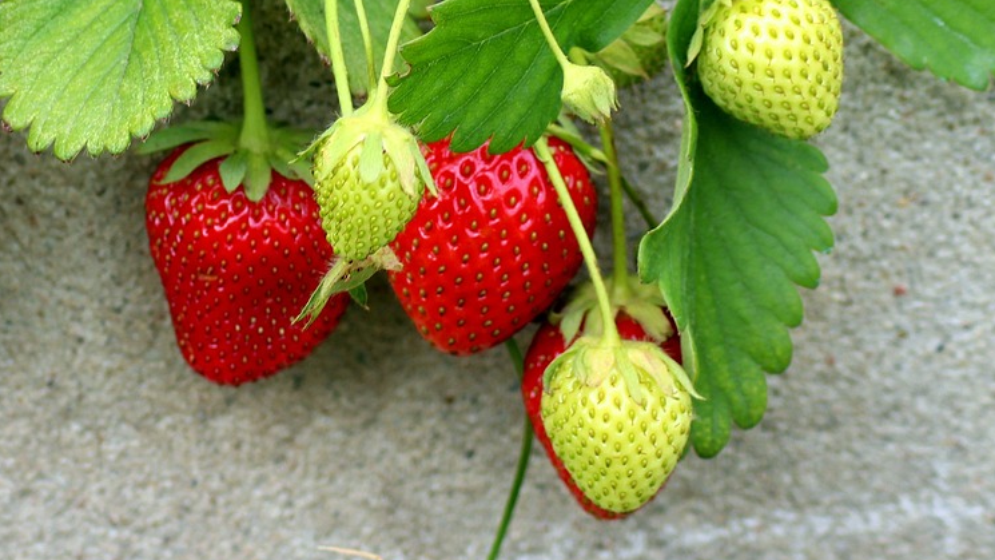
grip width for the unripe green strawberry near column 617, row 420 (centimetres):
2.1
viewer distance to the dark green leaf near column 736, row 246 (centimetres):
31.2
